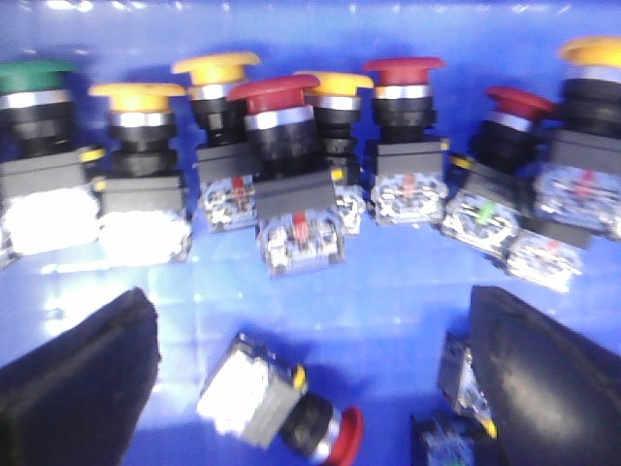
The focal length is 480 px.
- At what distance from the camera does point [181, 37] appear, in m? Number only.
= 0.224
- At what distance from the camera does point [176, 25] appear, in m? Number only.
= 0.223
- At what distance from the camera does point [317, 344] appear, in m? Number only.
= 0.258
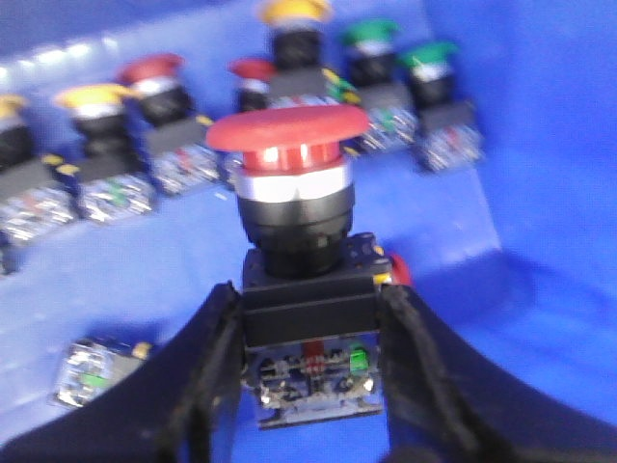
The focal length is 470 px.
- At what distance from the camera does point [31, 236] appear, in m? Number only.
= 0.250
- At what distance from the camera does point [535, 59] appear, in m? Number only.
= 0.243
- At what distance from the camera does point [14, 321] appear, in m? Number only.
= 0.270
